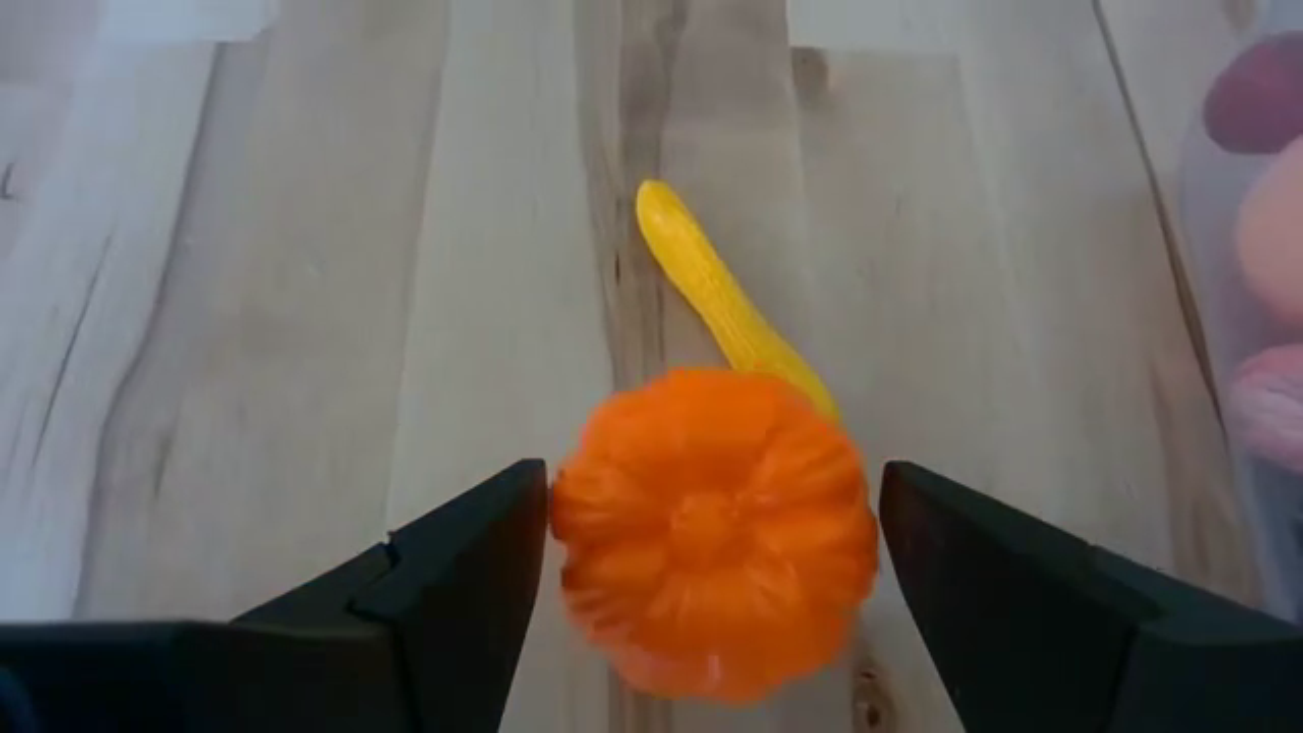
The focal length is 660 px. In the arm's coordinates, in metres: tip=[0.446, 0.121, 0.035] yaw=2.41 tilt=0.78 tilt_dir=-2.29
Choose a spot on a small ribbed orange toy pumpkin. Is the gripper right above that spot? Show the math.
Small ribbed orange toy pumpkin: pixel (711, 534)
Spot straight below the gripper: (717, 488)
Error right in the image ≈ -0.002 m
Error up in the image ≈ -0.010 m
Image right, in the arm's axes = (cos(yaw), sin(yaw)) = (cos(2.41), sin(2.41)) = (-0.744, 0.668)
Image up, in the arm's axes = (-sin(yaw), cos(yaw)) = (-0.668, -0.744)
Move = error right * image right + error up * image up = -0.002 * (-0.744, 0.668) + (-0.010) * (-0.668, -0.744) = (0.008, 0.006) m
Goal = tip + move = (0.446, 0.121) + (0.008, 0.006) = (0.454, 0.127) m
Distance to move = sqrt(0.008^2 + 0.006^2) = 0.010 m
Lined up (within 0.02 m)? 0.010 < 0.02, so yes
